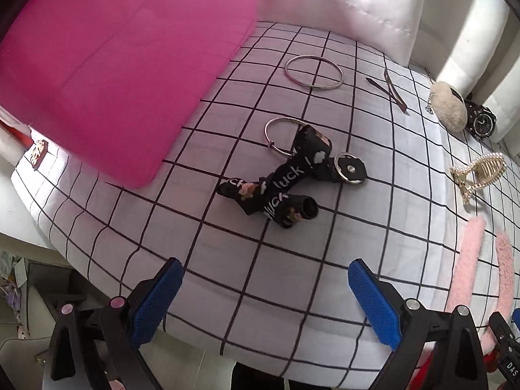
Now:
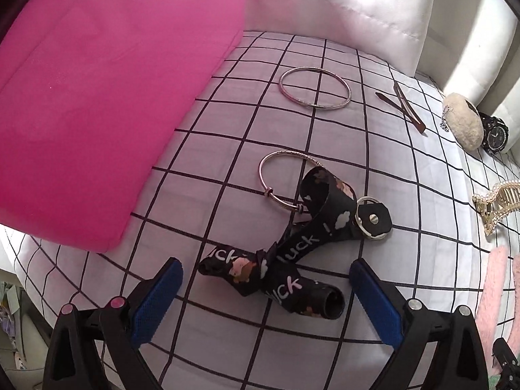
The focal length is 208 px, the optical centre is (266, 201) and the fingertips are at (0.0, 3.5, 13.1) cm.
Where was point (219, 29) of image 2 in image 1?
[236, 19]
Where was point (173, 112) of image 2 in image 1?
[199, 86]
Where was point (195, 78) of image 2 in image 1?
[216, 60]
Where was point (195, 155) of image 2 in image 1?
[216, 118]
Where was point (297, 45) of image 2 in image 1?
[303, 36]
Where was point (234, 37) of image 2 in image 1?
[249, 27]
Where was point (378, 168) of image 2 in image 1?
[358, 134]
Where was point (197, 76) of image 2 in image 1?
[218, 58]
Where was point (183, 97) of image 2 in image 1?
[206, 75]
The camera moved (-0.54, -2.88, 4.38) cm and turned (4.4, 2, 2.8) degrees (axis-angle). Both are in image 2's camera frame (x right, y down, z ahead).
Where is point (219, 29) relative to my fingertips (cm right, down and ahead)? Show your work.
In image 1: (236, 19)
Lens distortion: too large to triangulate
Depth ≈ 14.9 cm
Right of the camera ≈ -4.6 cm
Down from the camera ≈ -17.0 cm
From the fingertips = (right, down, depth) - fingertips = (-4.6, -17.0, 14.9) - (0.0, 3.5, 13.1) = (-4.6, -20.5, 1.8) cm
Between the fingers? no
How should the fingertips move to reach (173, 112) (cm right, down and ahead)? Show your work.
In image 1: (199, 86)
Lens distortion: significant, but it mostly cancels in the depth
Without the rotation = (199, 86) rotated by (-4.4, -2, -2.8) degrees = (189, 108)
Parallax in x = 189 - 173 = 16 px
Pixels from centre = 189 - 266 = -77 px
Depth = (focal length * move right - pixels from centre * move ahead) / parallax = (208 * (-0.54) - (-77) * 4.38) / 16 = (-112.32 - (-337.26)) / 16 = 224.94 / 16 = 14.1 cm
Right of the camera ≈ -7.3 cm
Down from the camera ≈ -7.0 cm
From the fingertips = (right, down, depth) - fingertips = (-7.3, -7.0, 14.1) - (0.0, 3.5, 13.1) = (-7.3, -10.5, 1.0) cm
Between the fingers? no
